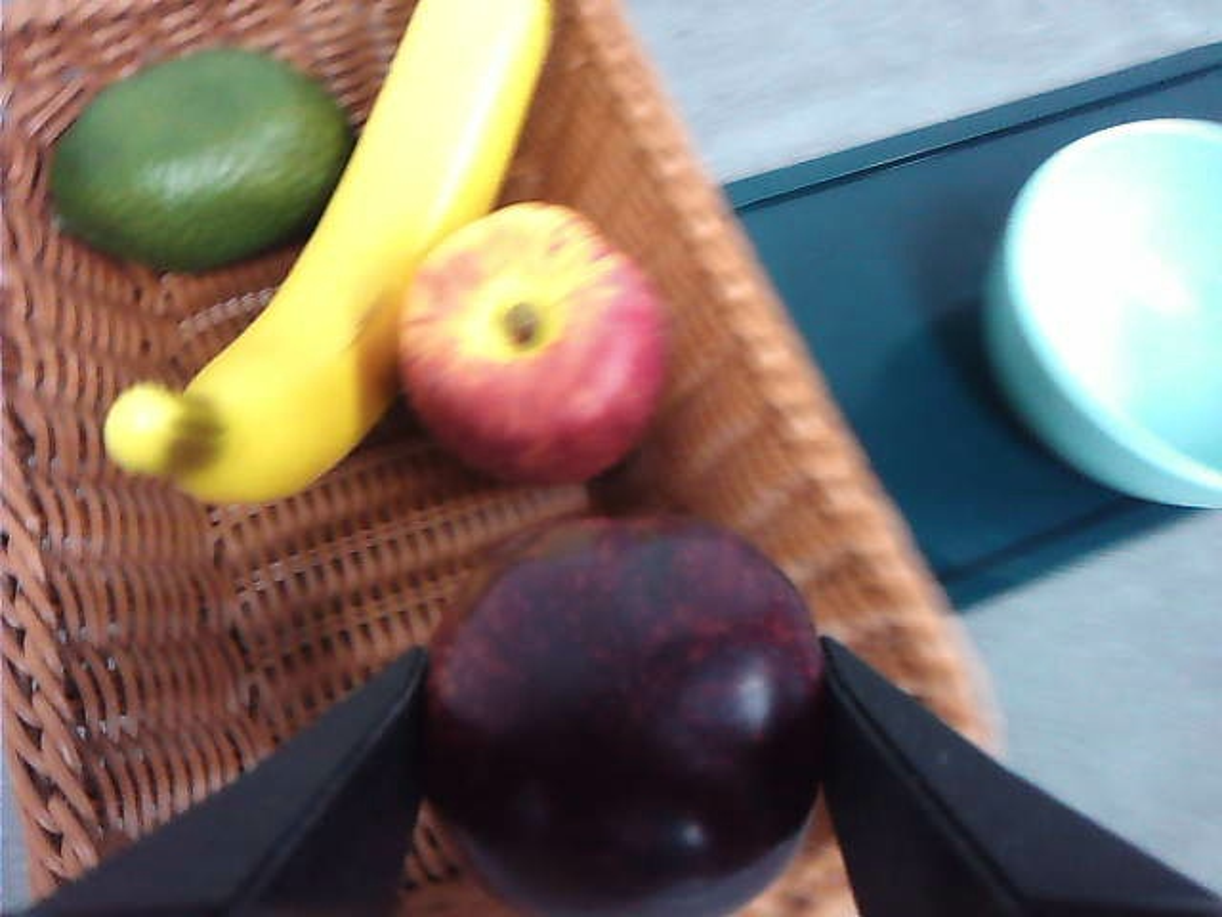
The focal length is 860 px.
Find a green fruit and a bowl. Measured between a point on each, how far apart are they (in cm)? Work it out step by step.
Green fruit: pixel (205, 161), depth ~ 24.4 cm
Bowl: pixel (1104, 277), depth ~ 30.4 cm
Gap in the image plane ~ 28.5 cm
Depth gap = 30.4 - 24.4 = 6.0 cm
Total distance = sqrt(gap in the image plane**2 + depth gap**2) = sqrt(28.5**2 + 6.0**2) = 29.1 cm
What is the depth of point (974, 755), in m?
0.09
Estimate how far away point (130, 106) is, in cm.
24.8
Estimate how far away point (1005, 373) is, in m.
0.27
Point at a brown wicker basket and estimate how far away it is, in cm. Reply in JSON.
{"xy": [180, 631], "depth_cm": 22.5}
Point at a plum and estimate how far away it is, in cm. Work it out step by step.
Position in the image: (625, 692)
Edge pixels: (426, 717), (821, 717)
Size in the image = 821 - 426 = 395 px
Physical size ~ 4.8 cm
Distance from the camera = focal length * physical size / size in the image = 860 * 4.8 / 395 = 10.5 cm
